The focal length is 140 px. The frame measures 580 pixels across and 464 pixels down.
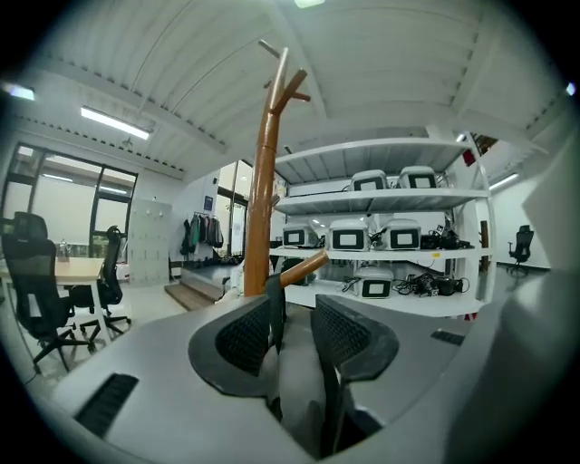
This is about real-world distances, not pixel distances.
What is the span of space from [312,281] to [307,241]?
43.1 cm

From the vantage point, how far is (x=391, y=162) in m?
1.035

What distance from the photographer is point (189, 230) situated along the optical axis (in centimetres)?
310.7

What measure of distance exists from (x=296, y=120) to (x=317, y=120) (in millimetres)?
314

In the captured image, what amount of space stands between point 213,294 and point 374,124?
3306mm

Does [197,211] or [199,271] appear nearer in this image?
[199,271]

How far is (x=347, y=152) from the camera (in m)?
1.008

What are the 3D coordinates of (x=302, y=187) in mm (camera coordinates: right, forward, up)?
(112, 1677, 555)

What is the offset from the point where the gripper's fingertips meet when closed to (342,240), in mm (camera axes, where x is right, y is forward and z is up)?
(346, 850, -17)

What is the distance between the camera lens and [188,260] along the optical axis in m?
3.056

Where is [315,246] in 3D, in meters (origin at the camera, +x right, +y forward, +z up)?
(0.207, 1.244, -0.149)

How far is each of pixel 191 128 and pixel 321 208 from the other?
7.690ft

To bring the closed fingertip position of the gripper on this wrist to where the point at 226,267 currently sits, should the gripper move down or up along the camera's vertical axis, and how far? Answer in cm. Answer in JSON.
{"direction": "down", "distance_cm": 98.3}

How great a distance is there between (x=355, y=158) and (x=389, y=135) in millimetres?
2956

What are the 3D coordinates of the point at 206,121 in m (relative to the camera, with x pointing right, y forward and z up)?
(-1.338, 1.549, 1.677)

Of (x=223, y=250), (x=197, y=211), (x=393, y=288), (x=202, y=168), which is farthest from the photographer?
(x=223, y=250)

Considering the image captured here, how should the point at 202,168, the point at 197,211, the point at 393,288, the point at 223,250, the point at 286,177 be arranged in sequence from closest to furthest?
the point at 393,288 < the point at 286,177 < the point at 202,168 < the point at 197,211 < the point at 223,250

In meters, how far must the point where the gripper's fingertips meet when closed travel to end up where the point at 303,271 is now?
0.045

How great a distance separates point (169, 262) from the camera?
103.02 inches

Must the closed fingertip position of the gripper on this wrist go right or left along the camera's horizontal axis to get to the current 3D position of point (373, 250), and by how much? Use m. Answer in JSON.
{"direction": "right", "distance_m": 0.585}

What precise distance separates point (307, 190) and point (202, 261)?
346.9 centimetres

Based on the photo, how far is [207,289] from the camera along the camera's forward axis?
6.491ft

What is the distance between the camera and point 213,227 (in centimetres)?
358.5

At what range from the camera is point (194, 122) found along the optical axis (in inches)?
59.32

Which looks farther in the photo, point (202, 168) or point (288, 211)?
point (202, 168)

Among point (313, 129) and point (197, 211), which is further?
point (197, 211)

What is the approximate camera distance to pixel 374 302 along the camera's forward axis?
0.849 metres
